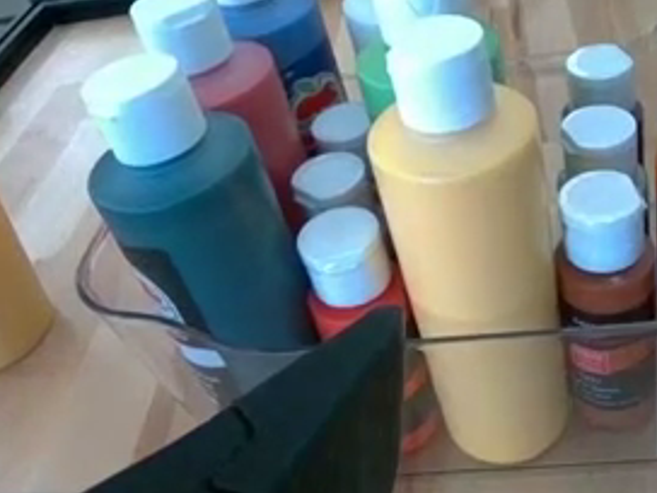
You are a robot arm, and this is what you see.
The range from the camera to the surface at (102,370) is 39.3 centimeters.
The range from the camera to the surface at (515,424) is 26.7 centimeters.
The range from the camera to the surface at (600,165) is 25.4 centimeters.
